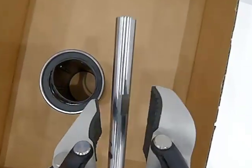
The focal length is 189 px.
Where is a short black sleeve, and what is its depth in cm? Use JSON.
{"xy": [72, 86], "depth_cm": 21.1}
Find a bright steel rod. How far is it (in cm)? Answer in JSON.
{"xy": [121, 109], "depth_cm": 13.0}
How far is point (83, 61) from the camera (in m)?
0.151
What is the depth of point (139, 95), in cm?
21.9
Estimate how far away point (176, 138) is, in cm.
9.7
